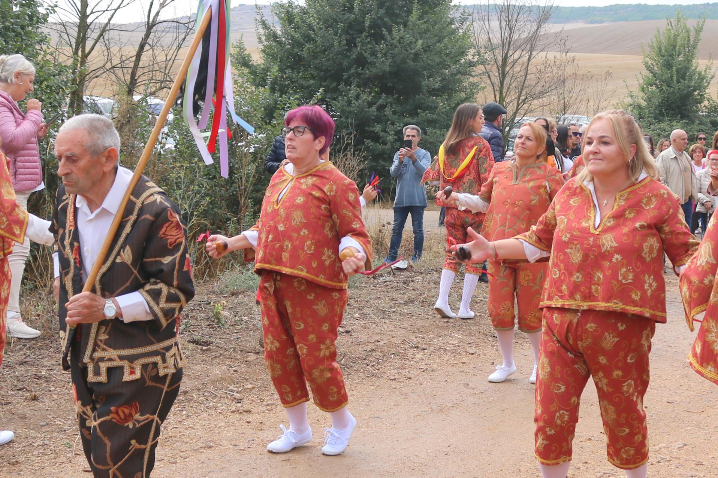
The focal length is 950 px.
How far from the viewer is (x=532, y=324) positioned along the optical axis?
6704mm

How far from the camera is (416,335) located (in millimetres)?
8648

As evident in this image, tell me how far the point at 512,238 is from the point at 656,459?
159cm

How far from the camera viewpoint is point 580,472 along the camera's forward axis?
5393mm

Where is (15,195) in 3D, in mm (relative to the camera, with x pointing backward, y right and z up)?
(-5939, -2051, 269)

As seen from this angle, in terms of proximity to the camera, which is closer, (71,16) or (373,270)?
(373,270)

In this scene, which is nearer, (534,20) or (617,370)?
(617,370)

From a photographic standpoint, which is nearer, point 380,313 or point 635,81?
point 380,313

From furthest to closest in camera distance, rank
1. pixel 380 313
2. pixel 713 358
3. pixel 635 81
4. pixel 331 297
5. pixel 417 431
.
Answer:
pixel 635 81 > pixel 380 313 > pixel 417 431 > pixel 331 297 > pixel 713 358

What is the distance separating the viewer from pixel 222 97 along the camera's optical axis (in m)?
4.01

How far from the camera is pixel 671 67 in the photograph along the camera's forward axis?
2440 cm

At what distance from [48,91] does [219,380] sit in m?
5.76

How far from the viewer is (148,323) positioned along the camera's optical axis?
3761 millimetres

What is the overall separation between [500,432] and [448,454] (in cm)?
55

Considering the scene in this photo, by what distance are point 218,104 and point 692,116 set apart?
22895 millimetres

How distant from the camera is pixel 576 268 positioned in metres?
4.12

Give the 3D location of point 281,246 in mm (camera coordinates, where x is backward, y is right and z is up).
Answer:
(-5154, -405, -36)

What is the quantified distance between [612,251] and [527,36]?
20.9 meters

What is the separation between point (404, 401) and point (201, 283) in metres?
3.91

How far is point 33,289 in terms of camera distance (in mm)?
9286

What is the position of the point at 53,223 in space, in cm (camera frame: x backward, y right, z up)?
(-1005, -310, 17)

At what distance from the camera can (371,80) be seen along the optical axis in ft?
57.2

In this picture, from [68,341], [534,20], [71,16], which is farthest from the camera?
[534,20]
